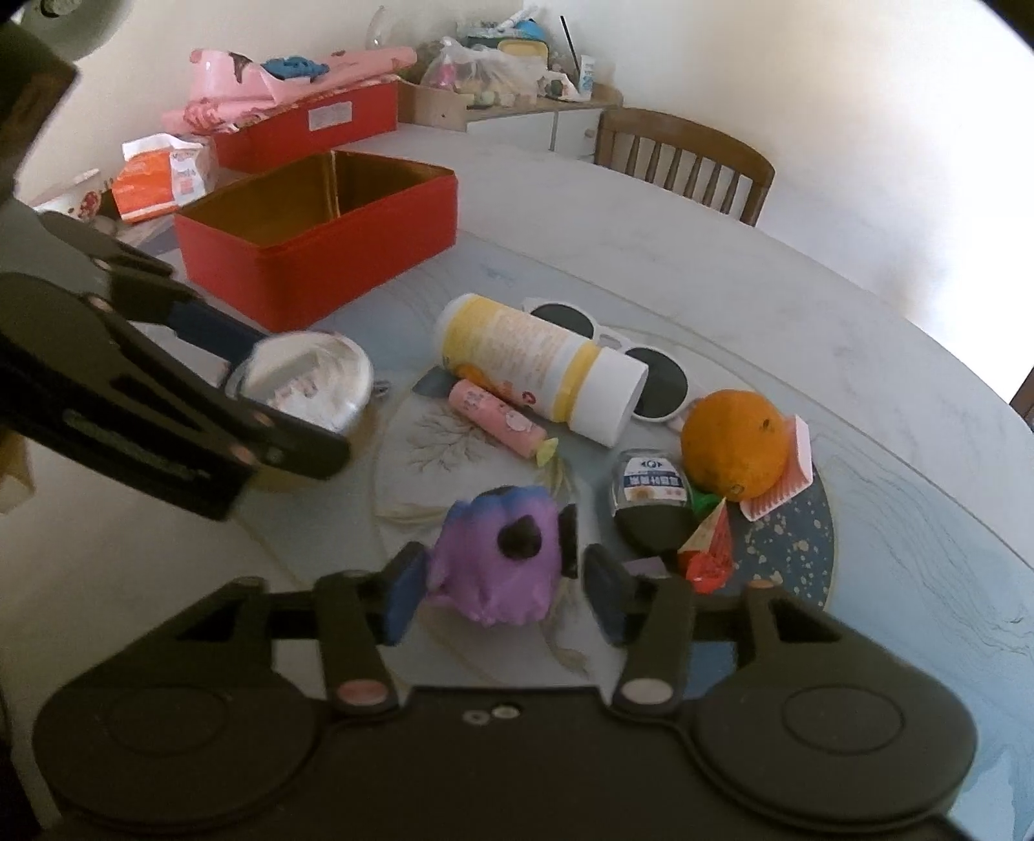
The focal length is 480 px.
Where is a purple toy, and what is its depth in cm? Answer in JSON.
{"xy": [504, 550], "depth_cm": 12.5}
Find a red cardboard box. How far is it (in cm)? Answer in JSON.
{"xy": [296, 240], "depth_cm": 24.8}
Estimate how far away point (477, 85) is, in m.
0.70
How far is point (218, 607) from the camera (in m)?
0.07
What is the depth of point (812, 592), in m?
0.19
